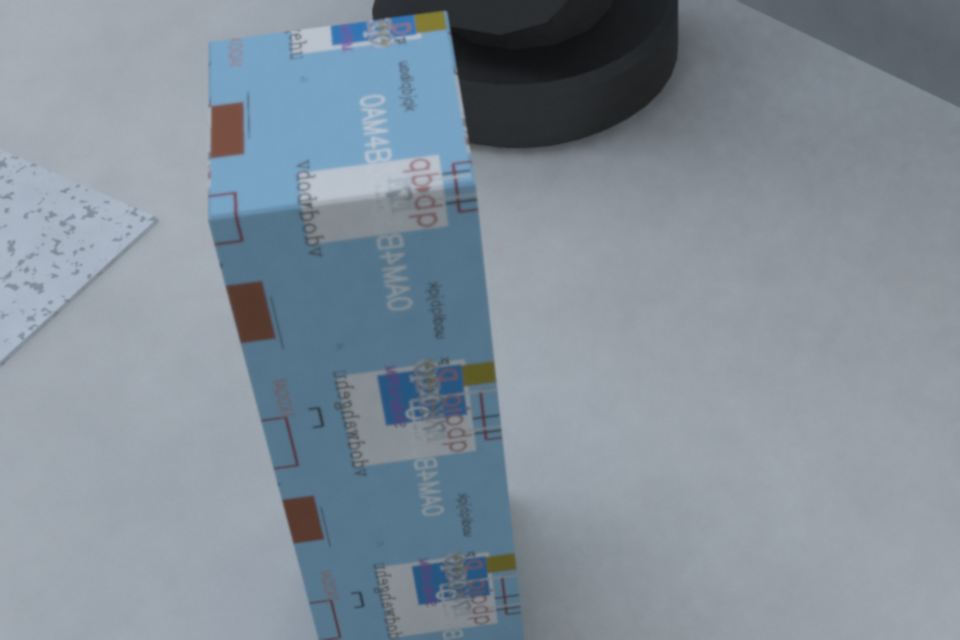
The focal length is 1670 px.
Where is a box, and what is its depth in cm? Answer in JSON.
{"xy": [367, 322], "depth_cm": 43.2}
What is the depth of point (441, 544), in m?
0.503
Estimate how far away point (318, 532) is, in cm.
49.2
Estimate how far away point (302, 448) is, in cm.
46.4
